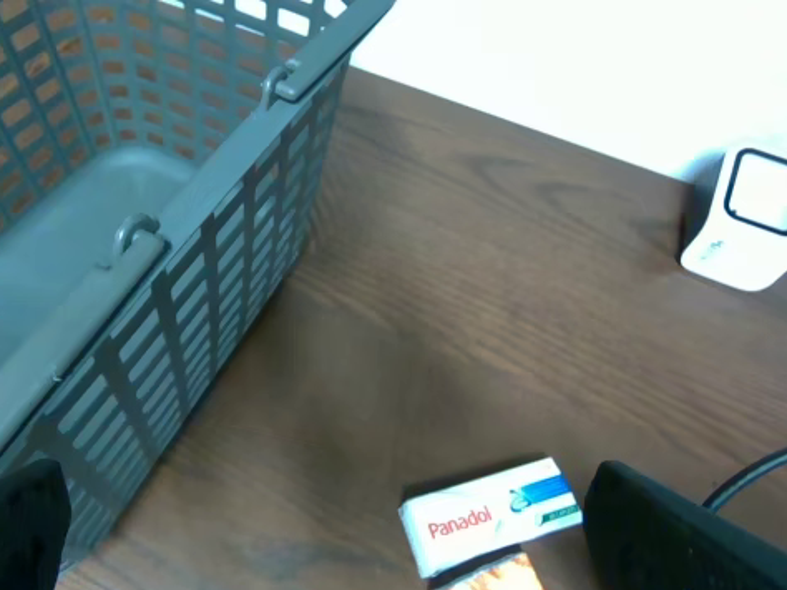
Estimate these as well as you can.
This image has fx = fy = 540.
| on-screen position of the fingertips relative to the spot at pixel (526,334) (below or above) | below |
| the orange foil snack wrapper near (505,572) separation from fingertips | 13.4 inches |
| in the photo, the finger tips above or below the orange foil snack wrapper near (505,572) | above |
